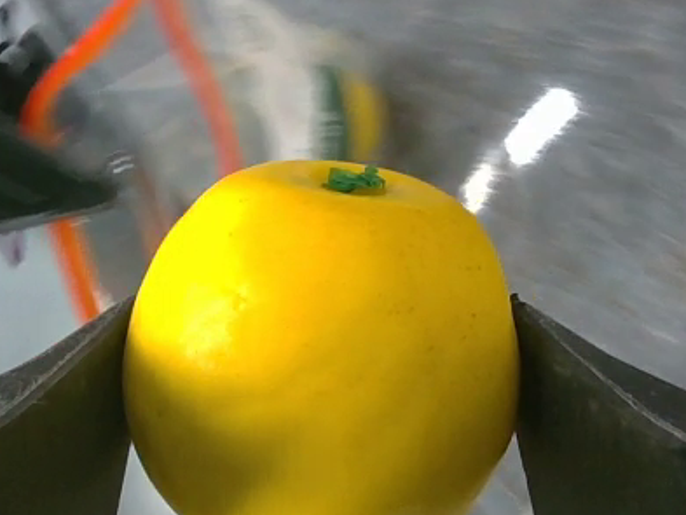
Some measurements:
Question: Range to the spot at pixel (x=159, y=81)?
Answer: Around 0.607 m

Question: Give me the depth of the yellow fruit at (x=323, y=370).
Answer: Around 0.103 m

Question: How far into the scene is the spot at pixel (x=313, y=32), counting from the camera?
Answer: Around 0.519 m

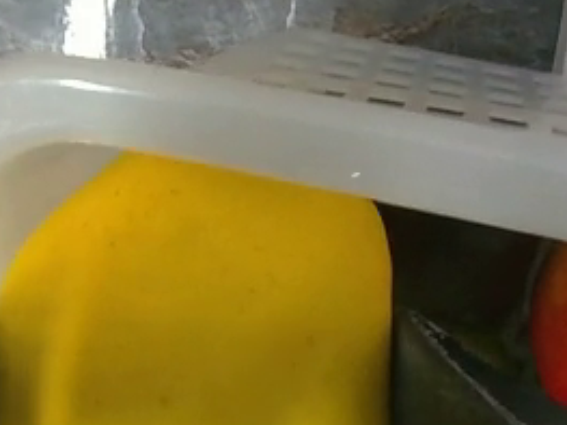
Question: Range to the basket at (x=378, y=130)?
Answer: Around 0.108 m

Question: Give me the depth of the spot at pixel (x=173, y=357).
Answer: Around 0.123 m

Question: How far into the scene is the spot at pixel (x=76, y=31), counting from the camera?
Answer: Around 0.261 m

